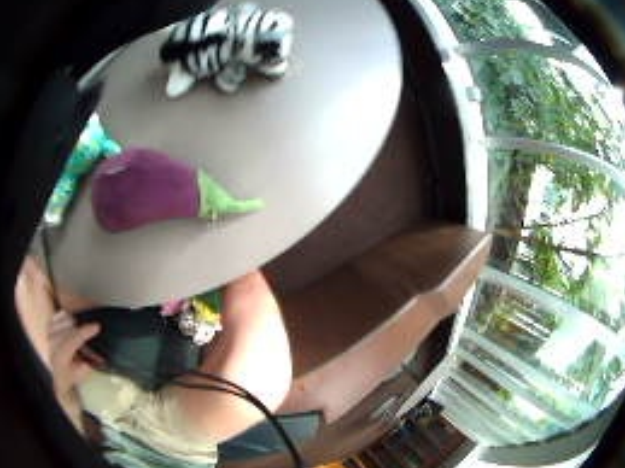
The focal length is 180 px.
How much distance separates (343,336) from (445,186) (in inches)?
44.00

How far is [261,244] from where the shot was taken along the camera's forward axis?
10.53 inches

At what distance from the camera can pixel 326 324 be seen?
639 millimetres

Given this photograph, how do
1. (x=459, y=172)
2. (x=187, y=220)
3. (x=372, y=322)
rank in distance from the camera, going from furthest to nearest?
(x=459, y=172) > (x=372, y=322) > (x=187, y=220)

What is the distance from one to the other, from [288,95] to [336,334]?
2.220 ft

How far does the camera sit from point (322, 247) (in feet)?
2.958

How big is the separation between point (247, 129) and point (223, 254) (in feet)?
0.584

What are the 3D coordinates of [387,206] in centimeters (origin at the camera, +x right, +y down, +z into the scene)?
(42.5, -16.4, 98.7)

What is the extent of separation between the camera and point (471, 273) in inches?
28.30

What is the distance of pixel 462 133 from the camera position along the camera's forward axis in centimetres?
71.8

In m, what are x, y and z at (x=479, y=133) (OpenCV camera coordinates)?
(1.096, -0.708, 0.817)

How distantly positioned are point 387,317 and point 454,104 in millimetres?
1129

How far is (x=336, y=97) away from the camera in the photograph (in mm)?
265

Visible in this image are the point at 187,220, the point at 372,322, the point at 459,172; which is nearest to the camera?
the point at 187,220

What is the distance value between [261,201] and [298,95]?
0.175 metres

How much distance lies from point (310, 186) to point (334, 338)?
1.740 ft

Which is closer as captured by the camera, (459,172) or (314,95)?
(314,95)

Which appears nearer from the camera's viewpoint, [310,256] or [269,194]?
[269,194]

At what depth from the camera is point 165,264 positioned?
0.212 meters

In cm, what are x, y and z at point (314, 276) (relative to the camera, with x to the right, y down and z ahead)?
(1.0, 21.6, 91.6)

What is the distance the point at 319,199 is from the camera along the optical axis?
292 mm

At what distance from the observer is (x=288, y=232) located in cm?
28.1

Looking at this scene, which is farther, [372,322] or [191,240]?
[372,322]
